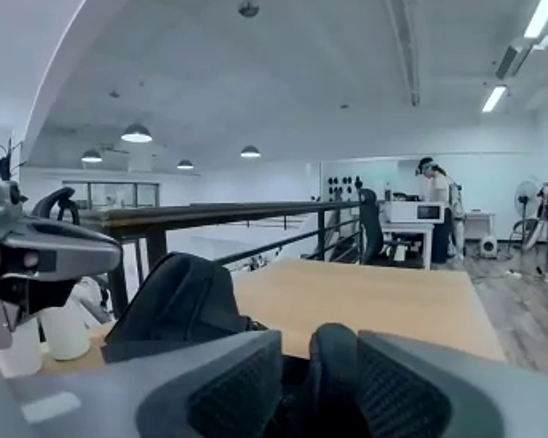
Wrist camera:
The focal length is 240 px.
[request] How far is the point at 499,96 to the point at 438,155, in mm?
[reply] 2061 mm
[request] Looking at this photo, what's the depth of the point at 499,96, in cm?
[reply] 289.3 cm
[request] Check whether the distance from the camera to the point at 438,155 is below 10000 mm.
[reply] yep
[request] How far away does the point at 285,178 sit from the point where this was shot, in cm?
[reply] 579.6 cm
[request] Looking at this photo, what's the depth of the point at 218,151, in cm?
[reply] 613.6 cm
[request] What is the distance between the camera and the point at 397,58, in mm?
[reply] 3471 mm
